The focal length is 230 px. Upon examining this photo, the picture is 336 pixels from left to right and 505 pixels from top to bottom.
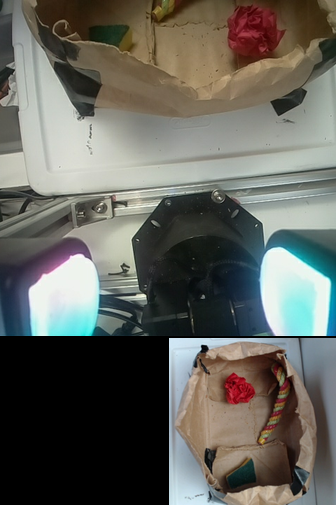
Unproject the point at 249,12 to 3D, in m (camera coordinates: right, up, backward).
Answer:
(0.078, 0.149, -0.212)

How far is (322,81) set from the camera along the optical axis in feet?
0.96

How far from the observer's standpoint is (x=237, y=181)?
298 millimetres

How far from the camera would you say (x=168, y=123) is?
1.000 feet

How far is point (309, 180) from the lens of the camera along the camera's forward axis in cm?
29.7

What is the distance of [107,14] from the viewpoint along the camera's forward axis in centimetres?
26.9

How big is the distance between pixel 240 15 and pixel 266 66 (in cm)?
10.4

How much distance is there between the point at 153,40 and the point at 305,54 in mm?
180

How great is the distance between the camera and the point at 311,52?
14.7 cm

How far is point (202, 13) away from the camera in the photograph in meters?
0.27

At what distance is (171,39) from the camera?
270mm

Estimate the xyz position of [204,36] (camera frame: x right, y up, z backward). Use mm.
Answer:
(43, 156, -269)

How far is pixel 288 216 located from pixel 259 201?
0.149ft

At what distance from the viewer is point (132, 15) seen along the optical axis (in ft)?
0.88

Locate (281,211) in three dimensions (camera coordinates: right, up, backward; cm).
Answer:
(15.4, -5.8, -30.7)
